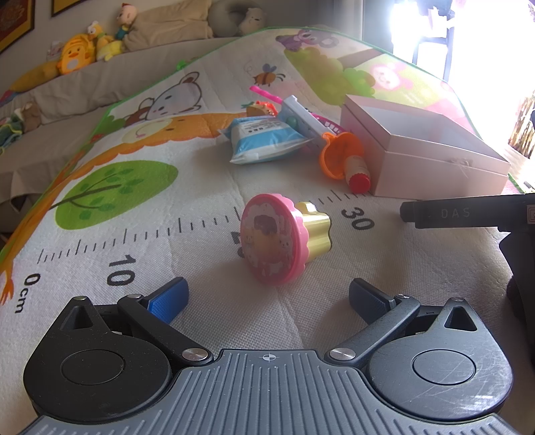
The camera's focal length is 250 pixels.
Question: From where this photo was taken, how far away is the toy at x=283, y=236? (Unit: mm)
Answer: 131 mm

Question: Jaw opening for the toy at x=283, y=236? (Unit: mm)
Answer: 55 mm

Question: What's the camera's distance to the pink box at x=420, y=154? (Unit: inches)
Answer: 8.4 in

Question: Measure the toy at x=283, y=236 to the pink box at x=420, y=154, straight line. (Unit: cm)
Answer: 18.6 cm

